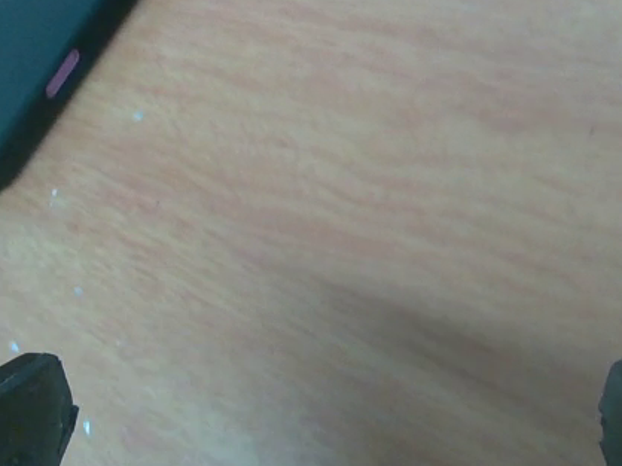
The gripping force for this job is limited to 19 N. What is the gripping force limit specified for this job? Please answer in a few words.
19 N
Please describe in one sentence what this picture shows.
The picture shows a blurry close view of a light brown wood-grain surface with small pale specks, the corner of a dark object bearing a small pinkish-purple mark at the upper left, and dark gripper fingers at the lower edges.
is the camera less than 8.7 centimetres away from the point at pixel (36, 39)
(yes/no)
No.
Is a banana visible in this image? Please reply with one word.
No
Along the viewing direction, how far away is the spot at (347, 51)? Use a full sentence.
The camera sees the spot at (347, 51) at a depth of 17.3 centimetres.
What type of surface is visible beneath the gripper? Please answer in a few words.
A light brown wood-grain surface
